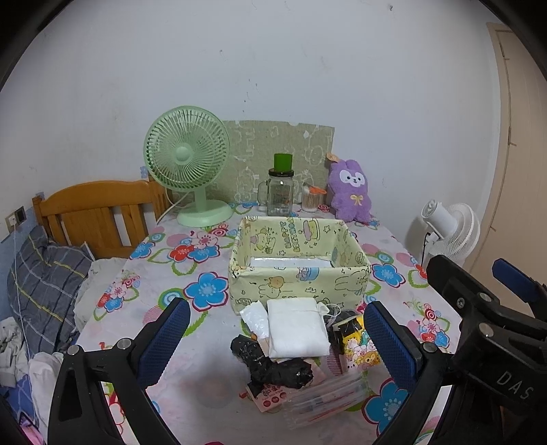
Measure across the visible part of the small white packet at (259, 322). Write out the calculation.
Physical span ≈ 2.8 cm
Edge pixels: (249, 329), (268, 317)
Span in pixels = √((268 − 249)² + (329 − 317)²) = 22 px
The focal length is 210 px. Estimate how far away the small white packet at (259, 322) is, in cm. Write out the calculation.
Depth = focal length × physical span / span in pixels = 210 × 2.8 / 22 = 26.7 cm
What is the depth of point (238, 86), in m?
0.530
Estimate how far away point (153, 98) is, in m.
0.504
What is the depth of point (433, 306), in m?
0.316
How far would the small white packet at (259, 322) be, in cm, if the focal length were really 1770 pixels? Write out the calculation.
Depth = focal length × physical span / span in pixels = 1770 × 2.8 / 22 = 225.3 cm
